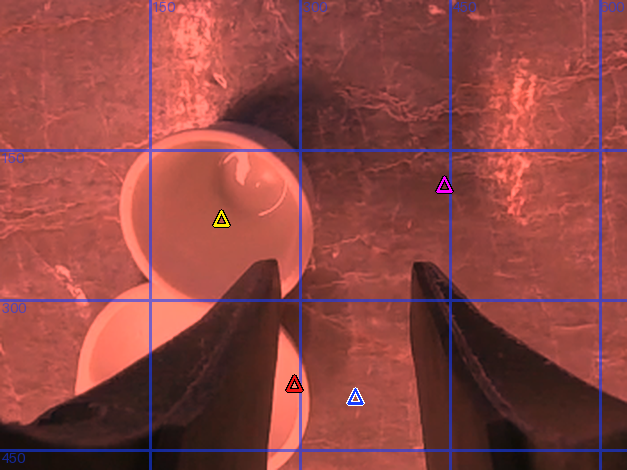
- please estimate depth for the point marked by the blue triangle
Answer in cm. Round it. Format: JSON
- {"value_cm": 22}
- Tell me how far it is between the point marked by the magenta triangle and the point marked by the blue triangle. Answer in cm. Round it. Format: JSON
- {"value_cm": 7}
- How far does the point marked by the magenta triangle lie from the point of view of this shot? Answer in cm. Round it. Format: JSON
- {"value_cm": 19}
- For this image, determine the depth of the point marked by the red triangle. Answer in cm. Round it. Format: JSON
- {"value_cm": 19}
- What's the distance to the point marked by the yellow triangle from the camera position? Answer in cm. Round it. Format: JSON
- {"value_cm": 19}
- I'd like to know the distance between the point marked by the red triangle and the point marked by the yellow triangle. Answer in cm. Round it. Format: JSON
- {"value_cm": 5}
